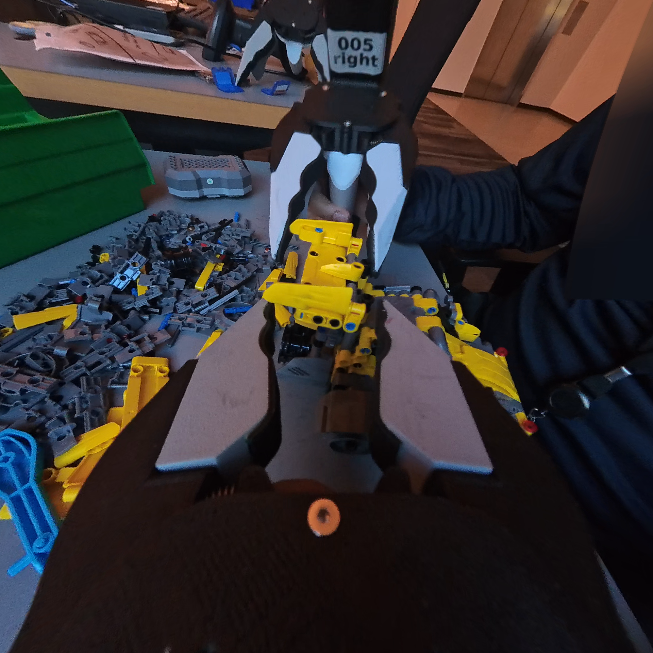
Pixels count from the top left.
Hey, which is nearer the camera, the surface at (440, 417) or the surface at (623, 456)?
the surface at (440, 417)
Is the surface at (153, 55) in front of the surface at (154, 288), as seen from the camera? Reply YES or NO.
NO
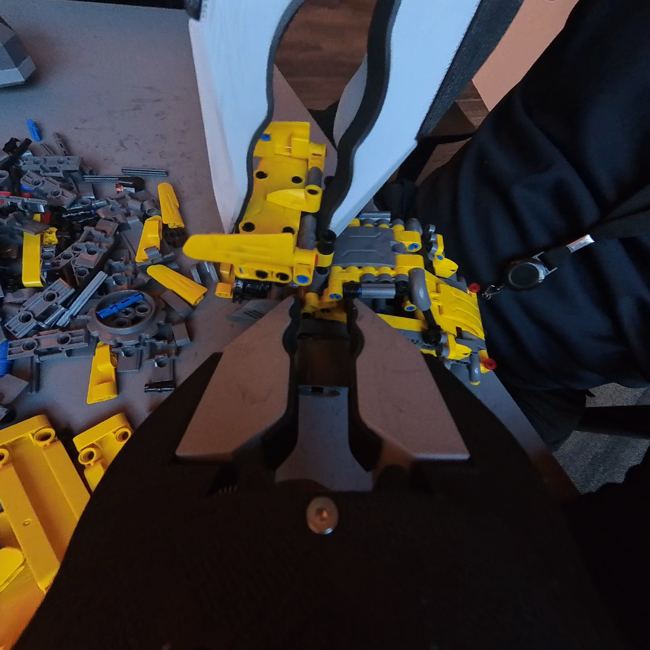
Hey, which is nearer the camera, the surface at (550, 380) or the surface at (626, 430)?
the surface at (550, 380)
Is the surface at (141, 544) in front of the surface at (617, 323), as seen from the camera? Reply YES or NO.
YES
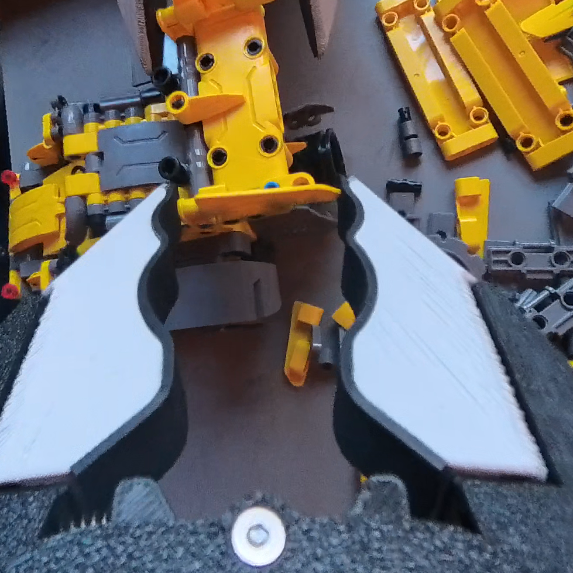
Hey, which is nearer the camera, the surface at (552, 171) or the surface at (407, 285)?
the surface at (407, 285)
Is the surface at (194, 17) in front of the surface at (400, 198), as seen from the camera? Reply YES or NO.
YES
